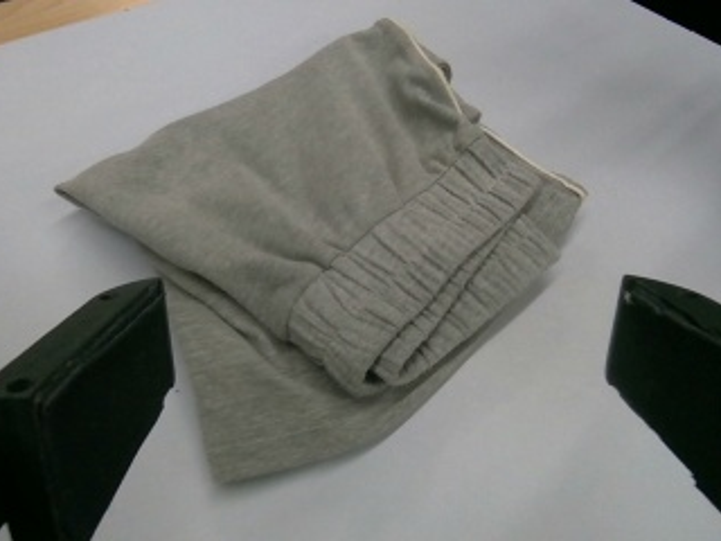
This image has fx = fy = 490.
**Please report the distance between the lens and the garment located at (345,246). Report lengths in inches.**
8.7 in.

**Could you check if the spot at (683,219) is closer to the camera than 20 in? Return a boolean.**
True

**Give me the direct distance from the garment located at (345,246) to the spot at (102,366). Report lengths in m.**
0.160 m.

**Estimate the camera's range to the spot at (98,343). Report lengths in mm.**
67 mm.

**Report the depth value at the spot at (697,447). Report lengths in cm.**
7.5 cm.

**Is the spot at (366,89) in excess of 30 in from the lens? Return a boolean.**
False

